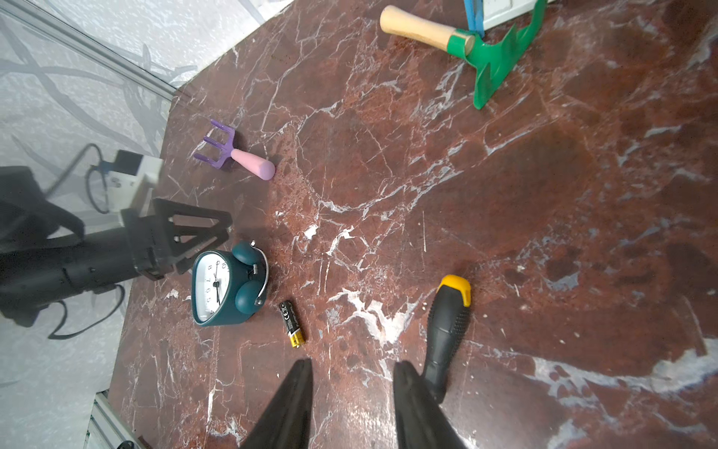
<question>How much does the wrist need to advance for the fingertips to be even with the battery at [285, 306]? Round it. Tell me briefly.</question>
<answer>The battery at [285, 306]: 16 cm.</answer>
<question>What's the along-axis gap between the gripper tips and the purple fork at [225, 148]? Round it. Tell me briefly.</question>
<answer>38 cm along the approach axis.</answer>
<question>what's the forward distance to the black-and-yellow screwdriver at [447, 323] from the fingertips along the gripper's axis
Round it. Tell me briefly.</question>
<answer>Looks like 7 cm.</answer>
<question>Could you tell me how far to the left or right the purple fork at [225, 148] is from the fingers? Round it. Tell me briefly.</question>
<answer>Estimate: 22 cm left.</answer>
<question>Can you see if the battery at [285, 306] is left of the fingertips? Yes or no?</question>
<answer>Yes</answer>
<question>How much reach is still needed along the approach axis to get level with the alarm at [230, 276]? Round it. Tell me briefly.</question>
<answer>About 17 cm.</answer>
